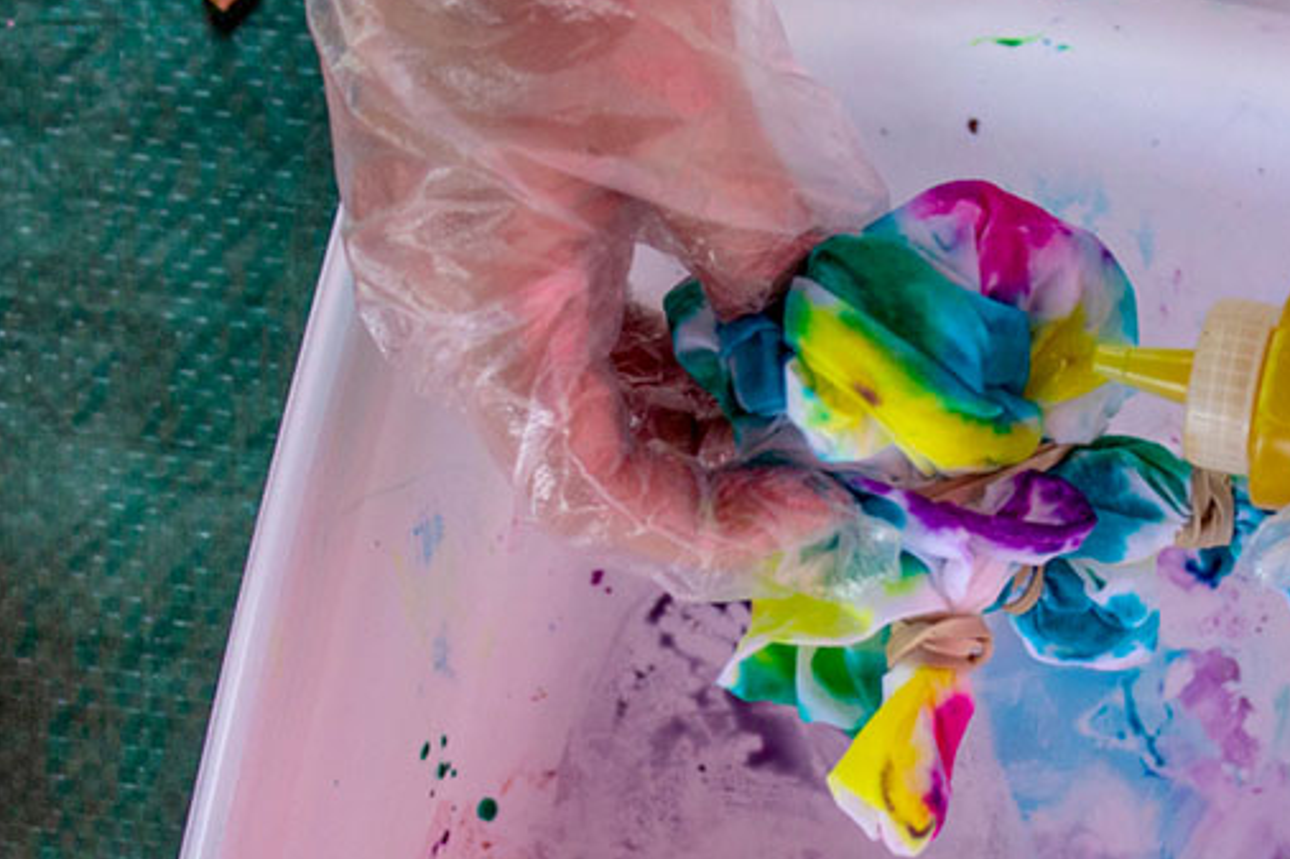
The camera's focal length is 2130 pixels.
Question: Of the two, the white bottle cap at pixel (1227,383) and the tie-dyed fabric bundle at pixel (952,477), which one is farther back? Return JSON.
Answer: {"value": "tie-dyed fabric bundle"}

